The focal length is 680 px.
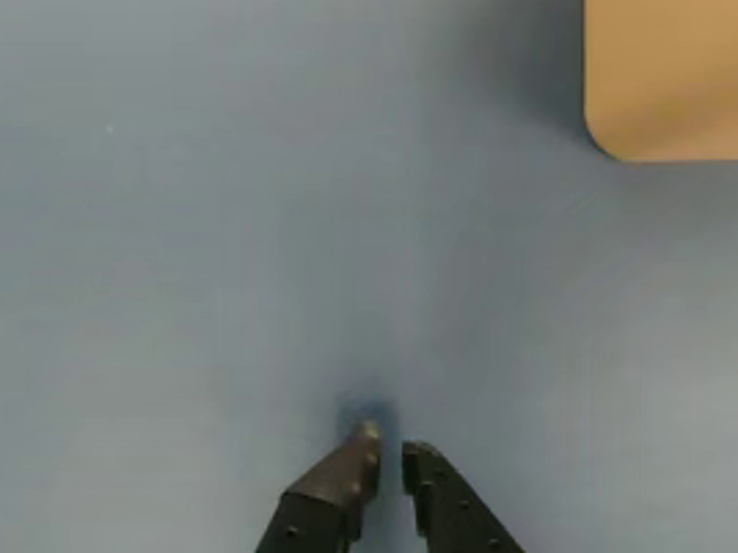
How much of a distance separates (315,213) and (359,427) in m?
0.05

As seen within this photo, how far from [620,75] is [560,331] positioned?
0.05 meters

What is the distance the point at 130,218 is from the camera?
0.15m

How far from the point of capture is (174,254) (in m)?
0.15

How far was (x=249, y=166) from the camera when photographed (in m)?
0.15

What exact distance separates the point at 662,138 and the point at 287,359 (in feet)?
0.28

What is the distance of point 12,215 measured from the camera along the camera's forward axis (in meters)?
0.15

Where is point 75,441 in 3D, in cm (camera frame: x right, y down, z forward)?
(-6.5, 3.7, 14.8)

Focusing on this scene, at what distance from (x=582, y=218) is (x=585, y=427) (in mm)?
45

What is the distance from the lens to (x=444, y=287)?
0.484 feet

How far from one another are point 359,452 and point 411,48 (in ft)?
0.28

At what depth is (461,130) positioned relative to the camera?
0.15 meters

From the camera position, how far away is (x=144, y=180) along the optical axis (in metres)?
0.15

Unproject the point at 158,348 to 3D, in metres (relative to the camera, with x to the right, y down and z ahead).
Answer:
(-0.046, 0.016, 0.148)

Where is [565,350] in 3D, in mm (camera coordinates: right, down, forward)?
(43, 17, 147)

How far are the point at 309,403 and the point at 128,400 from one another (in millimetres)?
40

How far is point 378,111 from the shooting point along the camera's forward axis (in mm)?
148

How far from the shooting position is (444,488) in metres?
0.12
